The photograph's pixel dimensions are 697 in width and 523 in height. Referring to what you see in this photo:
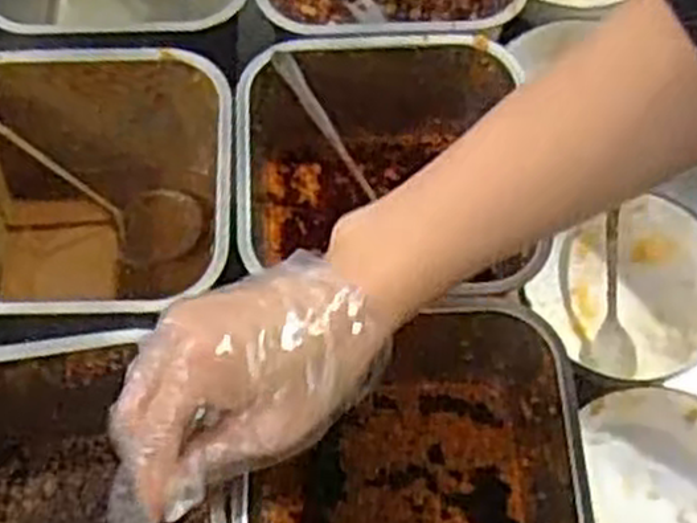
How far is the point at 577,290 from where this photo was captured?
2.050 ft

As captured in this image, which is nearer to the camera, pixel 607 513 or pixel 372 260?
pixel 372 260

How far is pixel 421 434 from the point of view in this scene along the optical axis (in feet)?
1.869

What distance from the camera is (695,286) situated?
1.962ft

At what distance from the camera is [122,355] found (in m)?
0.503

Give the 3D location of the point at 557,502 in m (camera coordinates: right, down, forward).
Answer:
(0.099, 0.114, 0.497)

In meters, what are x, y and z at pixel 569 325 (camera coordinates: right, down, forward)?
(0.128, 0.037, 0.610)

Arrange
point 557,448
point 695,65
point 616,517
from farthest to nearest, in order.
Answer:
point 616,517 > point 557,448 > point 695,65

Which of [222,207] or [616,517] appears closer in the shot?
[222,207]

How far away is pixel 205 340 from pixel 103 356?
117mm

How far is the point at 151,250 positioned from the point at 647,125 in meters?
0.317

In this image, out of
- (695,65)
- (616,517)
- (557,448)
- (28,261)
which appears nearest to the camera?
(695,65)

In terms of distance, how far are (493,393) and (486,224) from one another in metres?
0.172

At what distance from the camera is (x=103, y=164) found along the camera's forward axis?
0.638 metres

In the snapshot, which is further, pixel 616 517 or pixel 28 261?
pixel 28 261

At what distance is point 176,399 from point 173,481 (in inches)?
1.59

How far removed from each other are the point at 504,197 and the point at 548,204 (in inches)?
0.73

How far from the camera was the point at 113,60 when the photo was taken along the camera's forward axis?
571 millimetres

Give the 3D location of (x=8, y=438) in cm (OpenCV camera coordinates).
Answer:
(-18.4, 9.6, 55.6)

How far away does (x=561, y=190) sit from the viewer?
0.431 m

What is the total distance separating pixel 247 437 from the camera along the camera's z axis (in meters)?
0.423

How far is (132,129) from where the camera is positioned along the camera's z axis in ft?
2.016

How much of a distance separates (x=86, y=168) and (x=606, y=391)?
1.101ft
